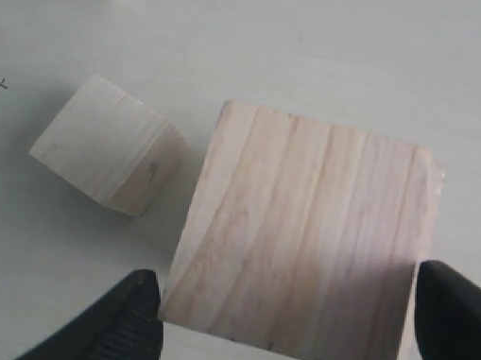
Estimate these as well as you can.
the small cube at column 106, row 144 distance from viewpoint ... 22.2 cm.
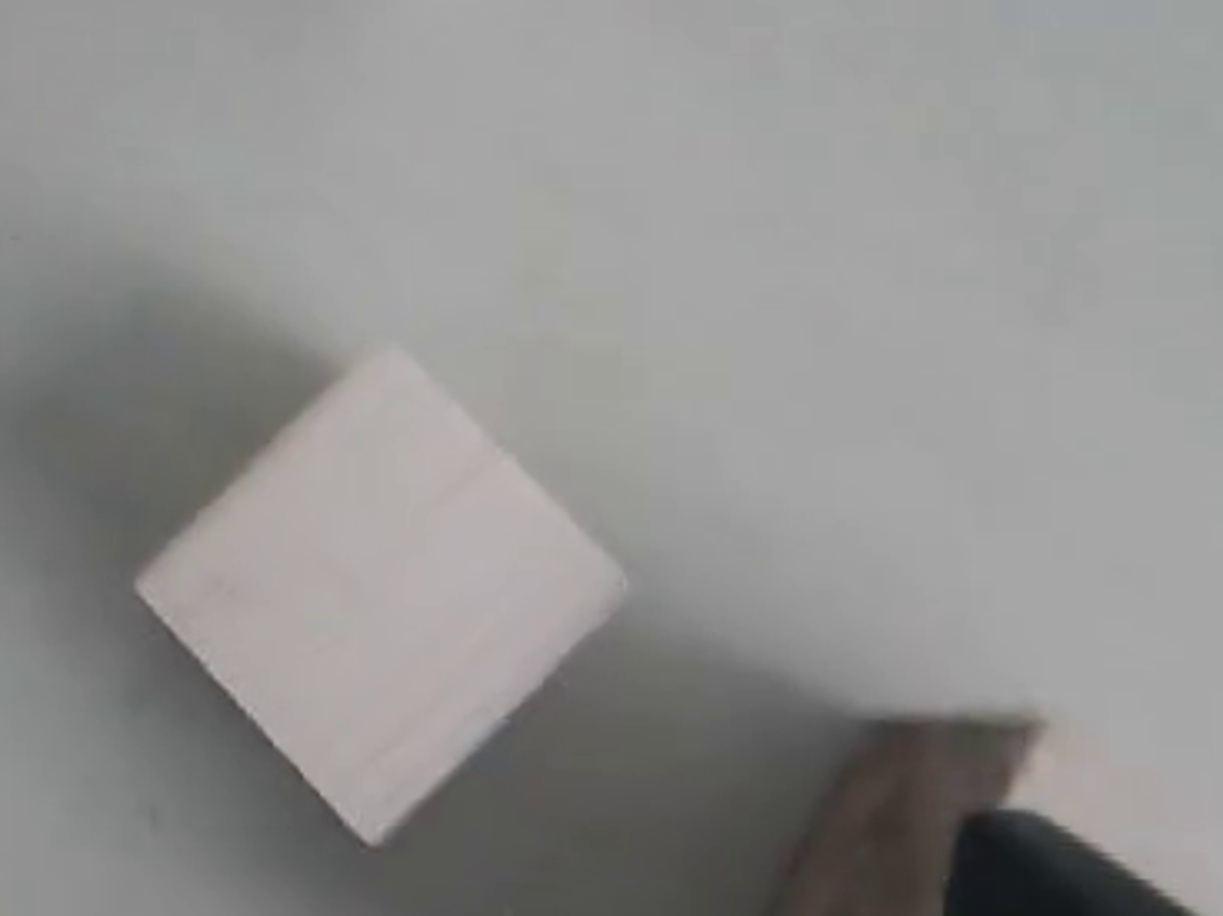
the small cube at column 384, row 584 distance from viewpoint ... 22.4 cm.
